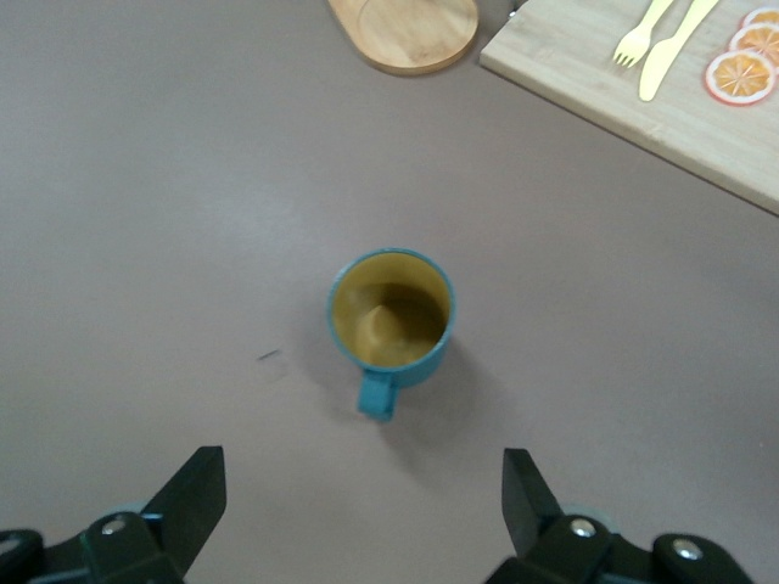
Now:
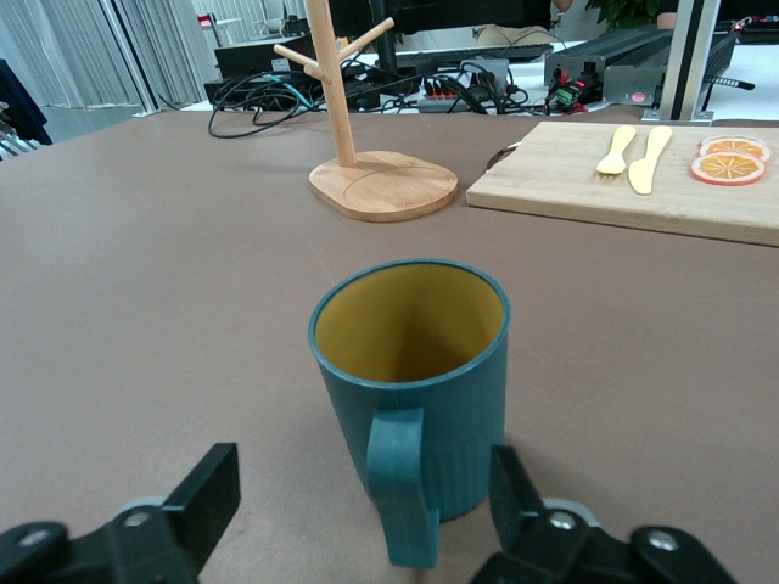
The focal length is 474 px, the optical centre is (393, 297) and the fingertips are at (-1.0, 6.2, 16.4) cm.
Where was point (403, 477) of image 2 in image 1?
[377, 412]
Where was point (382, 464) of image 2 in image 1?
[366, 403]
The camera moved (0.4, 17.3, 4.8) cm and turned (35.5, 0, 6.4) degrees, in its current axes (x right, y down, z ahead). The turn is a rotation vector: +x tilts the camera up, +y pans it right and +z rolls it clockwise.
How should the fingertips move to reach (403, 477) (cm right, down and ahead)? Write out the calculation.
Same point in image 1: (377, 412)
Lens distortion: small
Without the rotation = (377, 412) rotated by (-35.5, 0, -6.4) degrees = (411, 846)
Disparity in y = 846 - 477 = 369 px
Pixels from centre = 846 - 297 = 549 px
Depth = (focal length * move down - pixels from centre * move ahead) / disparity = (474 * 17.3 - 549 * 4.8) / 369 = (8200.2 - 2635.2) / 369 = 5565 / 369 = 15.1 cm
Right of the camera = (x - centre x) * depth / focal length = (403 - 393) * 15.1 / 474 = 0.3 cm
Down from the camera = (y - centre y) * depth / focal length = (477 - 297) * 15.1 / 474 = 5.7 cm
From the fingertips = (right, down, depth) - fingertips = (0.3, 5.7, 15.1) - (-1.0, 6.2, 16.4) = (1.3, -0.5, -1.3) cm
Is that point where the fingertips would close? yes
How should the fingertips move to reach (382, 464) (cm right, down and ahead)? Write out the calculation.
Same point in image 1: (366, 403)
Lens distortion: small
Without the rotation = (366, 403) rotated by (-35.5, 0, -6.4) degrees = (393, 829)
Disparity in y = 829 - 464 = 365 px
Pixels from centre = 829 - 297 = 532 px
Depth = (focal length * move down - pixels from centre * move ahead) / disparity = (474 * 17.3 - 532 * 4.8) / 365 = (8200.2 - 2553.6) / 365 = 5646.6 / 365 = 15.5 cm
Right of the camera = (x - centre x) * depth / focal length = (382 - 393) * 15.5 / 474 = -0.4 cm
Down from the camera = (y - centre y) * depth / focal length = (464 - 297) * 15.5 / 474 = 5.5 cm
From the fingertips = (right, down, depth) - fingertips = (-0.4, 5.5, 15.5) - (-1.0, 6.2, 16.4) = (0.6, -0.7, -0.9) cm
Is that point where the fingertips would close? yes
